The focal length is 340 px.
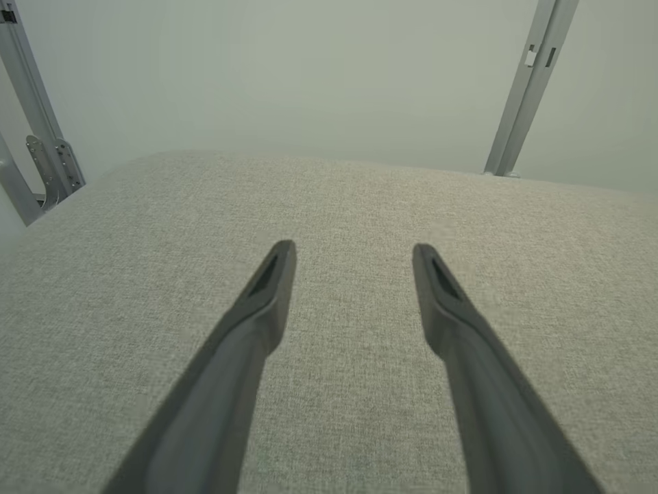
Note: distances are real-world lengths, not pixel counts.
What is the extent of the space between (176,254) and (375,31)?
0.454m

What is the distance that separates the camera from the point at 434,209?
0.319 m

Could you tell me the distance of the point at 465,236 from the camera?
0.937 ft

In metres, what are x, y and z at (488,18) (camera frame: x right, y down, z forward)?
(0.246, -0.355, 0.486)

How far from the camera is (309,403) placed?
6.87 inches

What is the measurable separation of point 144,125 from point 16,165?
241 millimetres

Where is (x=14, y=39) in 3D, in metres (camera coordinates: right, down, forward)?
(-0.448, -0.294, 0.453)

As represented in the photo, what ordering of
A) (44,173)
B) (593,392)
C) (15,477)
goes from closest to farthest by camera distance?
(15,477)
(593,392)
(44,173)

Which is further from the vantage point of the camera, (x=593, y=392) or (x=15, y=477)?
(x=593, y=392)

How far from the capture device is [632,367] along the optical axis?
194mm

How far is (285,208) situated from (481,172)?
50.7 centimetres

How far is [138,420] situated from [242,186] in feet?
0.733

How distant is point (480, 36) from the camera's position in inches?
19.81

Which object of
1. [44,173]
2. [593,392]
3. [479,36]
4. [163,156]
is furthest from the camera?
[44,173]

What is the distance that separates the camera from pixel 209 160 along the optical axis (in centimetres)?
37.8

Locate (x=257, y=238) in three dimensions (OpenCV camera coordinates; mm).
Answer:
(-57, -7, 270)

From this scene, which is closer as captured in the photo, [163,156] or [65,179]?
[163,156]

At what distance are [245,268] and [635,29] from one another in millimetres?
714

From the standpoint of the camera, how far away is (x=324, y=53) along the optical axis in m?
0.510

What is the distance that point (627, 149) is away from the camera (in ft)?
2.007

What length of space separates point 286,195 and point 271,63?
1.005 feet

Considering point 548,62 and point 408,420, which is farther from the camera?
point 548,62

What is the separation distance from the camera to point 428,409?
6.84 inches
